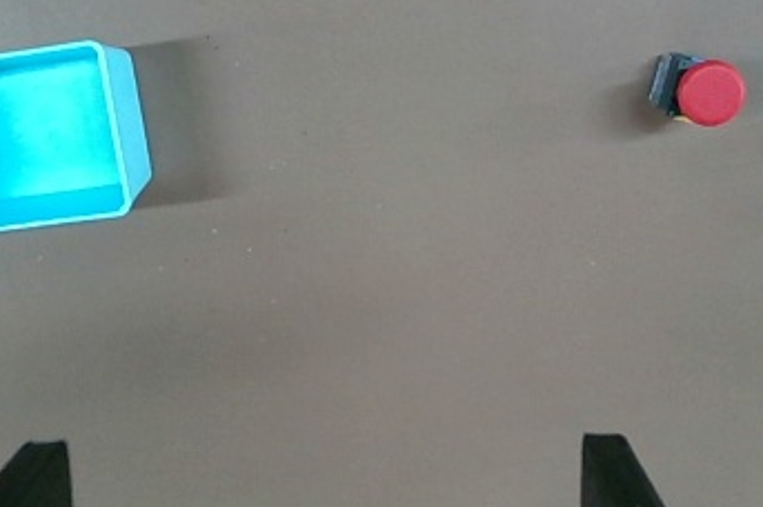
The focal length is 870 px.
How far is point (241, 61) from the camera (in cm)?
58.1
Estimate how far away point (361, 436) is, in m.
0.615
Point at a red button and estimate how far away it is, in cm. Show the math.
Pixel: (712, 90)
Endpoints: (677, 93), (746, 93)
Size in the image = 746 - 677 = 69 px
True size ≈ 4.0 cm
Distance = focal length · true size / size in the image = 870 · 4.0 / 69 = 50.4 cm
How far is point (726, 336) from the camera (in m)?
0.596
